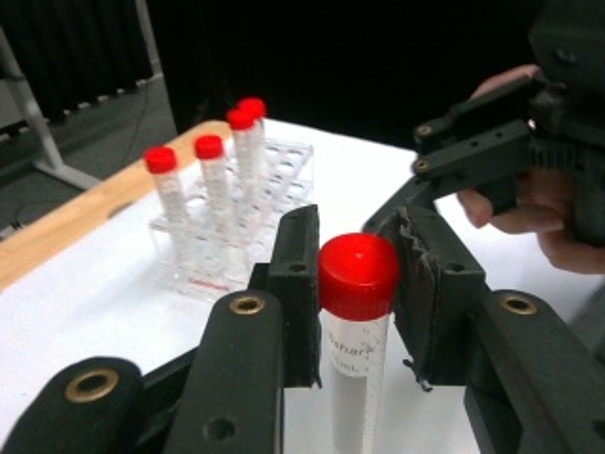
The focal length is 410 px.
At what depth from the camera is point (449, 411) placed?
0.860 ft

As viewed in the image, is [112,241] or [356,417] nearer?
[356,417]

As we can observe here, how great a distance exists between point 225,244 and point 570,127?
221 mm

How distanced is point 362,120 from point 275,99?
1.156 feet

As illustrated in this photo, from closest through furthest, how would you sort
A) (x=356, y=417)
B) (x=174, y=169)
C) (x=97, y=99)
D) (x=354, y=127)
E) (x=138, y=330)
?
1. (x=356, y=417)
2. (x=174, y=169)
3. (x=138, y=330)
4. (x=354, y=127)
5. (x=97, y=99)

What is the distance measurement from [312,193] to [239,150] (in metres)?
0.135

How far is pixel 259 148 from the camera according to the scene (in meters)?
0.364

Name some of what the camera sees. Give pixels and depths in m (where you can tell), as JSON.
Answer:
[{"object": "clear plastic rack", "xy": [273, 195]}, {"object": "tube", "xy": [354, 379], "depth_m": 0.107}]

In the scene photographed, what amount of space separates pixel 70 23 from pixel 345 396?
2.429m

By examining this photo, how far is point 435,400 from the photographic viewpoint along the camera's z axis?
0.882 feet

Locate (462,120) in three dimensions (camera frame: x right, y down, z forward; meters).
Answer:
(0.074, -0.050, 0.188)

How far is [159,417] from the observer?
0.206 feet

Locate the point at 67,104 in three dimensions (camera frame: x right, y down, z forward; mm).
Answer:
(-1196, -621, 2130)

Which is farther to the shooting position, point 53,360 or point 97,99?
point 97,99

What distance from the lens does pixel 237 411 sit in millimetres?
49

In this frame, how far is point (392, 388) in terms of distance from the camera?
0.911ft

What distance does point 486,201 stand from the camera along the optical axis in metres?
0.191

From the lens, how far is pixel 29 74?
6.340 ft
